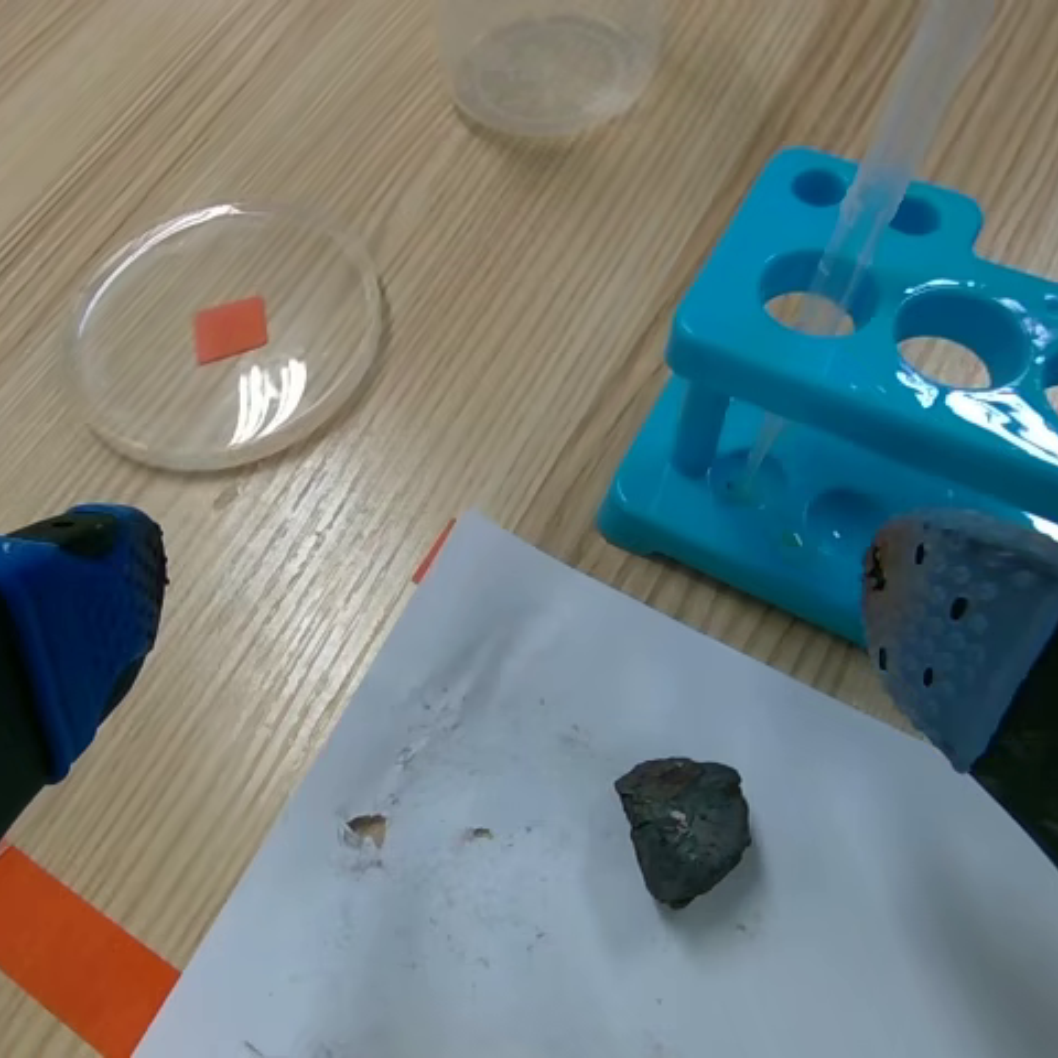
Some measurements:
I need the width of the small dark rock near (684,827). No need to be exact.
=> About 22 mm
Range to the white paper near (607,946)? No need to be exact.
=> About 166 mm
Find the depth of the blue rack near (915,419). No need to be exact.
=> About 127 mm
